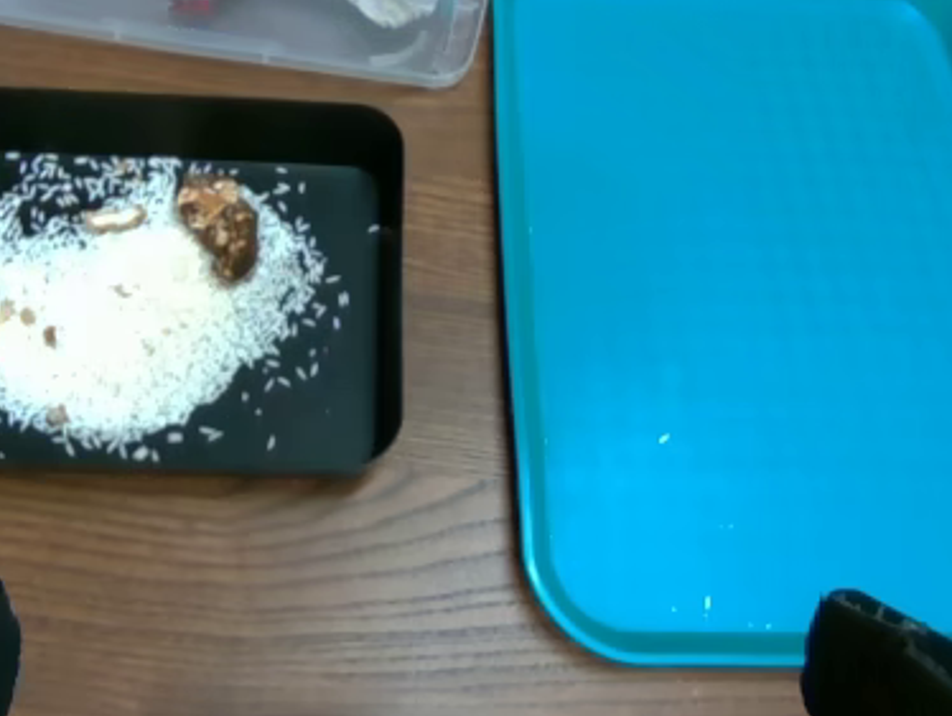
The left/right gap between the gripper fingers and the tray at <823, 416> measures 0.199 metres to the right.
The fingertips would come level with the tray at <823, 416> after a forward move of 0.271 metres.
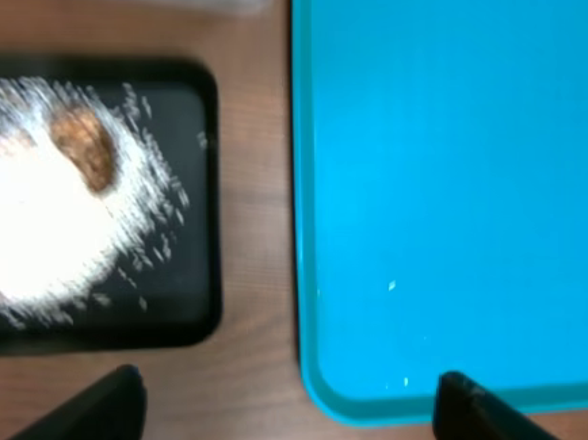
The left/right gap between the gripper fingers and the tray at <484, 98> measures 0.152 metres to the right.
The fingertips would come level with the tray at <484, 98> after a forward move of 0.287 metres.
